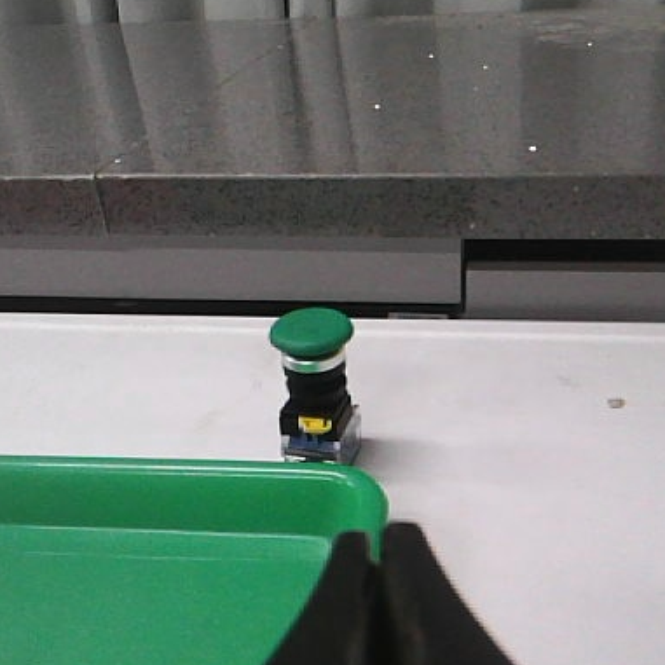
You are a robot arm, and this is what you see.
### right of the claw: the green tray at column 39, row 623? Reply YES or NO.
NO

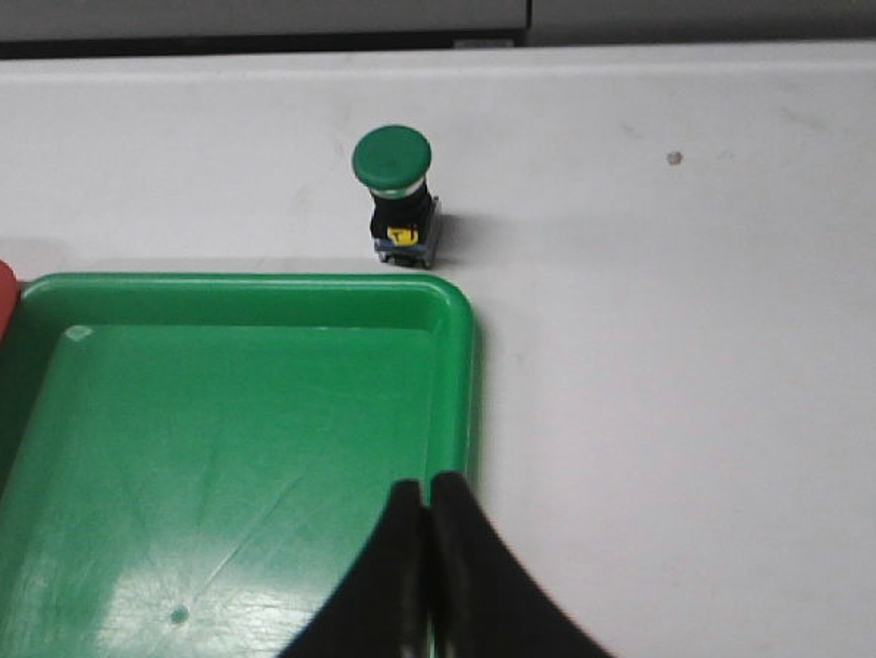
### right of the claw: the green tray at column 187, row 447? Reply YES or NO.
NO

